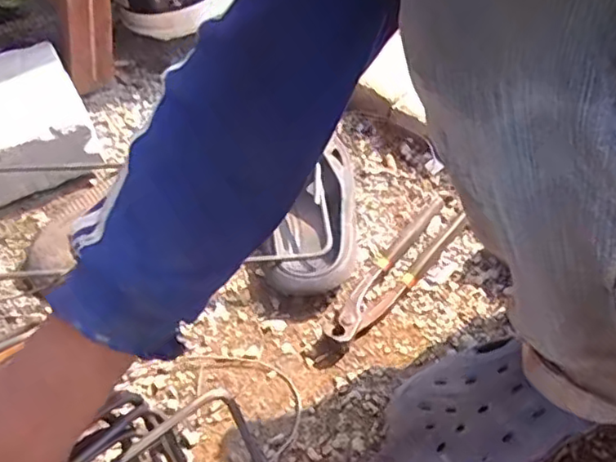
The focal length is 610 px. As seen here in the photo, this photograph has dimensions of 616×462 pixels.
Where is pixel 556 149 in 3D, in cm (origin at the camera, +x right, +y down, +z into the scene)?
(10.0, -3.3, 24.5)

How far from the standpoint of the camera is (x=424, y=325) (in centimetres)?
57.9

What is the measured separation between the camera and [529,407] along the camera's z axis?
1.453 ft

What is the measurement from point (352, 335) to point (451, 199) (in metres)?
0.23

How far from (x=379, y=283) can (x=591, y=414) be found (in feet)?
0.76

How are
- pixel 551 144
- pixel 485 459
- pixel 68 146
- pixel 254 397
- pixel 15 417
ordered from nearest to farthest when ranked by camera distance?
1. pixel 551 144
2. pixel 15 417
3. pixel 485 459
4. pixel 254 397
5. pixel 68 146

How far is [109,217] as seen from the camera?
1.070 ft

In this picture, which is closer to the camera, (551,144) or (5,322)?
(551,144)

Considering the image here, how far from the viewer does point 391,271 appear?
625 millimetres

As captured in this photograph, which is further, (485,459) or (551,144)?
(485,459)

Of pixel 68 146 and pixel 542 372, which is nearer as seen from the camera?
pixel 542 372

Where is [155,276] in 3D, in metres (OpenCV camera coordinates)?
(-0.078, 0.023, 0.315)

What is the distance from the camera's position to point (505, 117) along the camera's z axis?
0.776 ft

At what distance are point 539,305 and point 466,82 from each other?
175mm

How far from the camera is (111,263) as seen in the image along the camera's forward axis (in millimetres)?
315

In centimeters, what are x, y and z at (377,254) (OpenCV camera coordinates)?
(7.2, 2.4, 64.2)

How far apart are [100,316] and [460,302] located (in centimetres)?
38.4

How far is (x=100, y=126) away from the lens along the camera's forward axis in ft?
2.58

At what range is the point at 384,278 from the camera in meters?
0.62

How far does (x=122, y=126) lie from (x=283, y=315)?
14.76 inches

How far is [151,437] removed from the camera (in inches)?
15.11

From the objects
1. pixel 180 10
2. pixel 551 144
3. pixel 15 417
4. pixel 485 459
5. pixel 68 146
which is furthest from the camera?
pixel 180 10

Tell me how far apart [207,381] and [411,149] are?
0.39 meters
